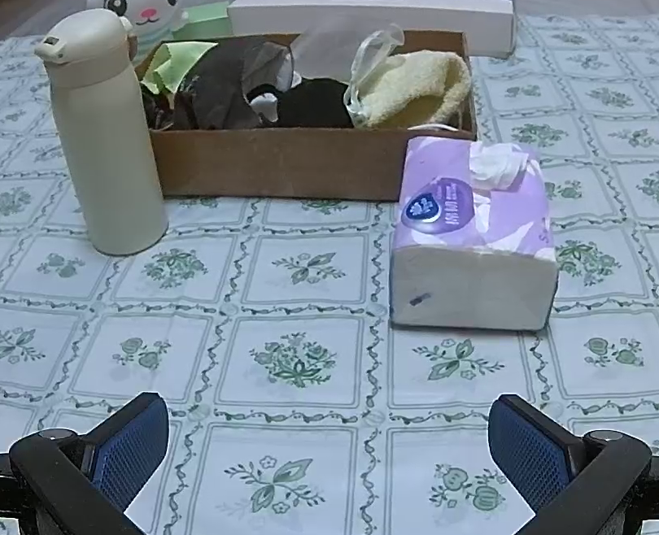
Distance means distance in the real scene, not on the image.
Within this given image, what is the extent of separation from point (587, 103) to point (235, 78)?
1.173ft

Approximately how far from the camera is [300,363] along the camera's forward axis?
0.36m

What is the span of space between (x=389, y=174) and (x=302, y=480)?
9.74 inches

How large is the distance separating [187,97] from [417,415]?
1.110 ft

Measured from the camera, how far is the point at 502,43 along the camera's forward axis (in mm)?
656

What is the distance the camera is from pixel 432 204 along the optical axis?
1.162ft

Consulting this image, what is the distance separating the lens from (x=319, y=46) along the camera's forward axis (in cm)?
54.0

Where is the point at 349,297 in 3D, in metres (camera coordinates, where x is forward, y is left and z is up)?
(0.405, -0.013, -0.020)

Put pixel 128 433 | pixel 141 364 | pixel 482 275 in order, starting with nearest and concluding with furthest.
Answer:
pixel 128 433 → pixel 482 275 → pixel 141 364

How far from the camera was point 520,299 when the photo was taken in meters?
0.34

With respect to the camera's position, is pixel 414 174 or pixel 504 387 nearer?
pixel 504 387

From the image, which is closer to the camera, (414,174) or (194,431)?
(194,431)

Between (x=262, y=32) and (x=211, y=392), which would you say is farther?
(x=262, y=32)

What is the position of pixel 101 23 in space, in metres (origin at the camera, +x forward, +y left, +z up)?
(0.364, 0.153, 0.163)

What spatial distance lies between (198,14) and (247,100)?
1.212ft

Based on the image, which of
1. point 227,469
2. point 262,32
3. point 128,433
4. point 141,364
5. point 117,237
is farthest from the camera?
point 262,32

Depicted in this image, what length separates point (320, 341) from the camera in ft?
1.23

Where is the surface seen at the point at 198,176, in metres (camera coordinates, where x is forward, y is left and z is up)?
(0.486, 0.106, 0.074)

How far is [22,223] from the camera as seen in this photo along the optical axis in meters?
0.50

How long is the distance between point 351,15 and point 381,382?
50.0 centimetres

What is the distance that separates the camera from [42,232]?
1.590 ft

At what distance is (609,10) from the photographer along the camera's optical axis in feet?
2.63

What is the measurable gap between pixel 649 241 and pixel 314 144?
267 millimetres
